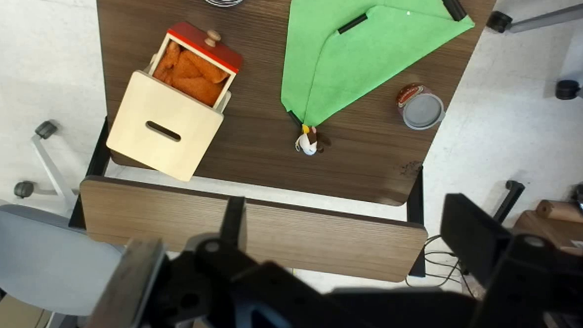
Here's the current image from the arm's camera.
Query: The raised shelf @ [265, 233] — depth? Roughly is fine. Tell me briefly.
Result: About 0.7 m from the camera.
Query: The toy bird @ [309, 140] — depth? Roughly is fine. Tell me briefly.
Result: About 0.7 m from the camera.
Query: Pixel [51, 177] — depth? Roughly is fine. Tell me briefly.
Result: About 1.4 m from the camera.
